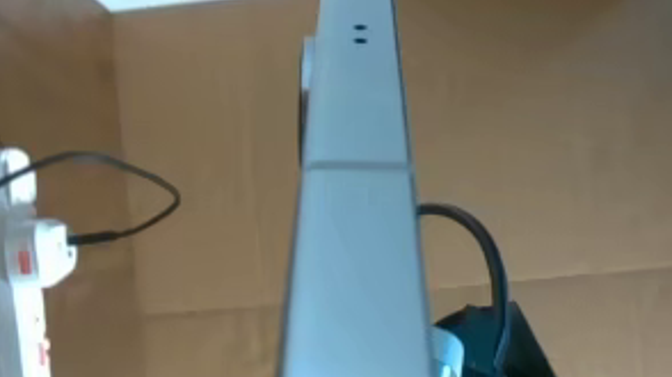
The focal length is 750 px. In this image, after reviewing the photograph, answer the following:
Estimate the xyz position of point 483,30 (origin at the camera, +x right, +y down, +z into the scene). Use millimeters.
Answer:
(192, -205, 966)

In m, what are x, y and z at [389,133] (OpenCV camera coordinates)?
(0.007, -0.007, 0.091)

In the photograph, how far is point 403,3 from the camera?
969 mm

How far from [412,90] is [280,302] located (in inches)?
13.09

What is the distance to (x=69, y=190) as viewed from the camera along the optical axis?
2.553ft

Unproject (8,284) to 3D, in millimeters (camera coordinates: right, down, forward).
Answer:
(-248, 73, 560)

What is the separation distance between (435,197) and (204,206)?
0.307 metres

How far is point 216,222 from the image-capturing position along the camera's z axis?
3.279 ft

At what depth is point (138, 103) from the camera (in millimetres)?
995

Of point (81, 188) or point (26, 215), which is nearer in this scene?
point (26, 215)

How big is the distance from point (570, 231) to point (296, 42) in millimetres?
439

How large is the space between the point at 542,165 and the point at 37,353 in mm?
652

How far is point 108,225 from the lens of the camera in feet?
2.973

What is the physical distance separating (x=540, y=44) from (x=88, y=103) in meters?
0.571

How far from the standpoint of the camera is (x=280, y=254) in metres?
0.999

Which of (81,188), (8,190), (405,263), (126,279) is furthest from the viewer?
(126,279)

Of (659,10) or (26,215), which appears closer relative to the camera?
(26,215)

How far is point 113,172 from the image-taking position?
0.939 m

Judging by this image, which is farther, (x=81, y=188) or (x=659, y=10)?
(x=659, y=10)

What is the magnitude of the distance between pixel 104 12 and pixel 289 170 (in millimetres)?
318

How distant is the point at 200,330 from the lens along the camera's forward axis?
1002 mm

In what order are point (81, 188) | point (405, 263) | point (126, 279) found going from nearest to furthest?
1. point (405, 263)
2. point (81, 188)
3. point (126, 279)

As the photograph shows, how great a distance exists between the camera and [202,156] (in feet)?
3.270
